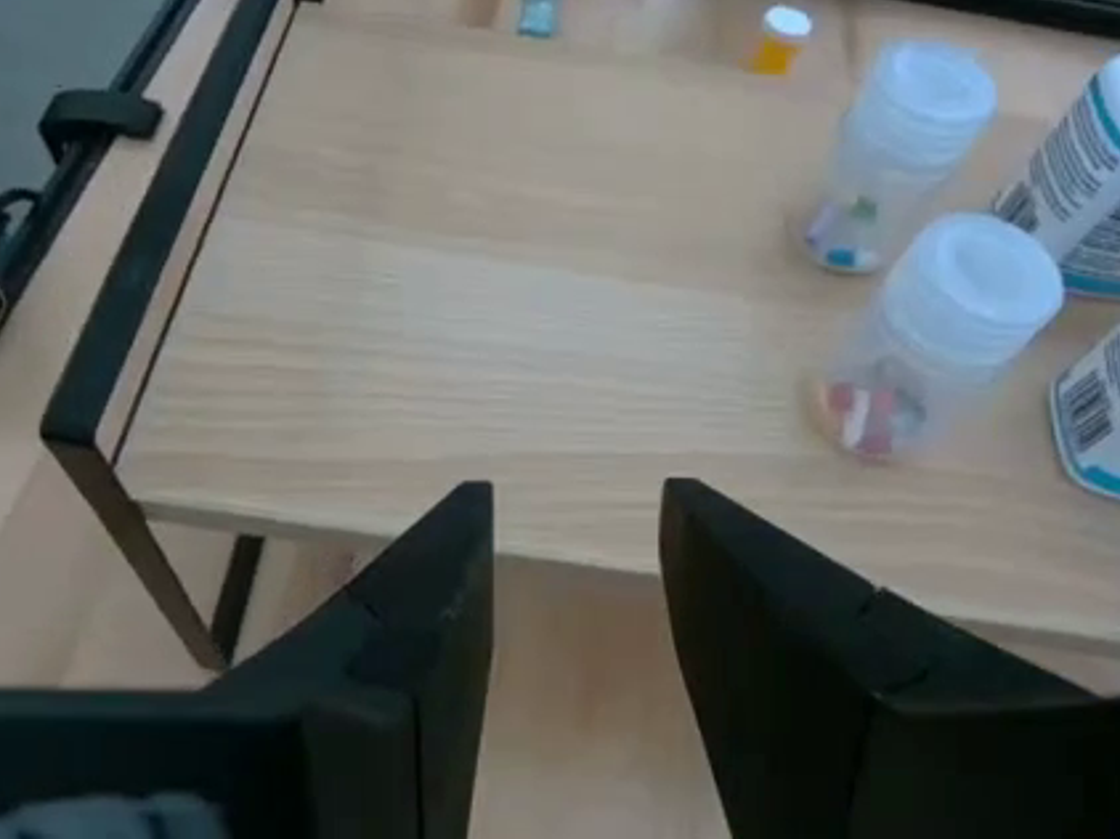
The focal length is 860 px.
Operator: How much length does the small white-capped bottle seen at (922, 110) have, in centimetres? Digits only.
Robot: 6.5
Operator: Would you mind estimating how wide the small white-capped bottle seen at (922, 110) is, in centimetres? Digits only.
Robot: 2.9
